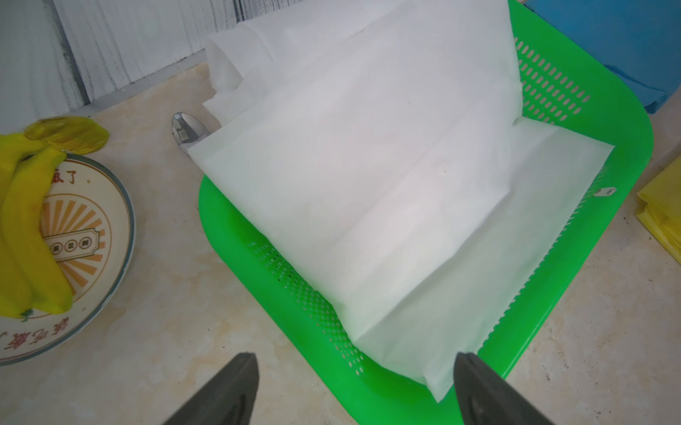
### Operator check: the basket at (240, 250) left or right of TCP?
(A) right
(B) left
B

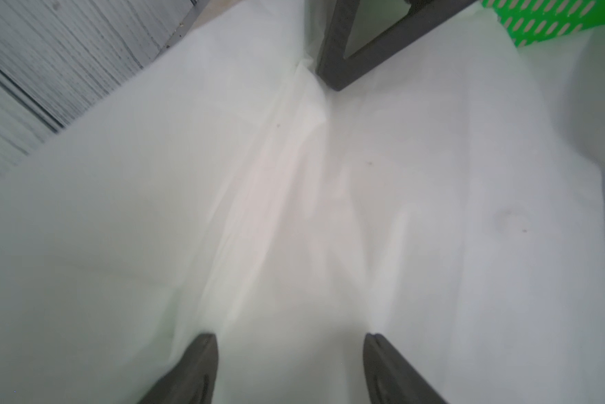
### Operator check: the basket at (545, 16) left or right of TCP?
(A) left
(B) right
B

